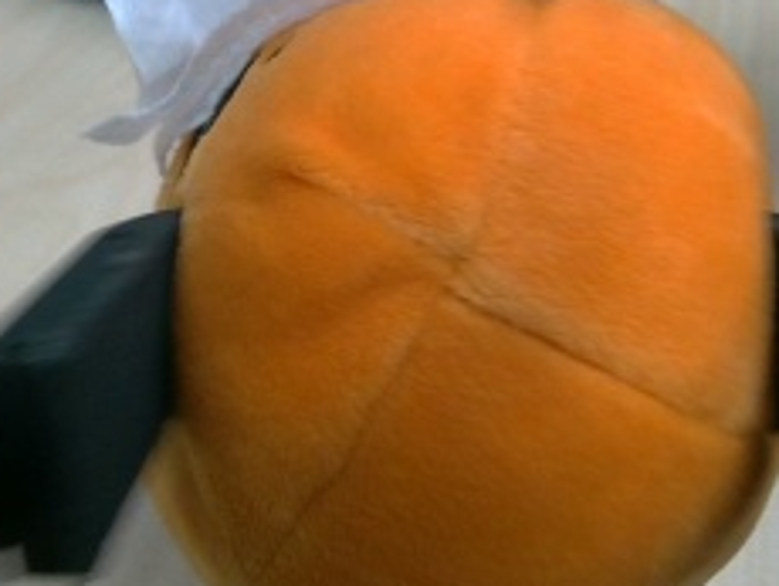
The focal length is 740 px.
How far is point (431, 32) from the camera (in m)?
0.093
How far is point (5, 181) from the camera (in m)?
0.232
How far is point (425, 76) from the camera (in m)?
0.081
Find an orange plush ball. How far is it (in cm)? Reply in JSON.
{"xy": [469, 435], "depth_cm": 7.3}
